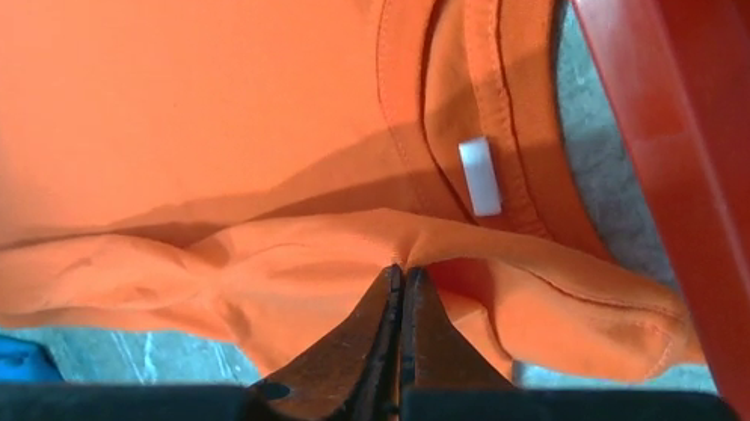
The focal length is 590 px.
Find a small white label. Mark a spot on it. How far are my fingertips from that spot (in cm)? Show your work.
Where the fingertips would meet: pixel (406, 280), depth: about 14.9 cm
Small white label: pixel (477, 157), depth: about 21.0 cm
Ahead = object depth - fingertip depth = 21.0 - 14.9 = 6.1 cm
Right of the fingertips: about 2.3 cm
Down from the fingertips: about -3.6 cm
Distance = sqrt(ahead^2 + right^2 + down^2) = sqrt(6.1^2 + 2.3^2 + (-3.6)^2) = 7.4 cm
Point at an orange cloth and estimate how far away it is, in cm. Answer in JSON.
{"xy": [219, 62], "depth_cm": 27.3}
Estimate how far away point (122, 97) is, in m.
0.329
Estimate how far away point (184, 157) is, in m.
0.320
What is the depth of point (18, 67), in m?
0.380
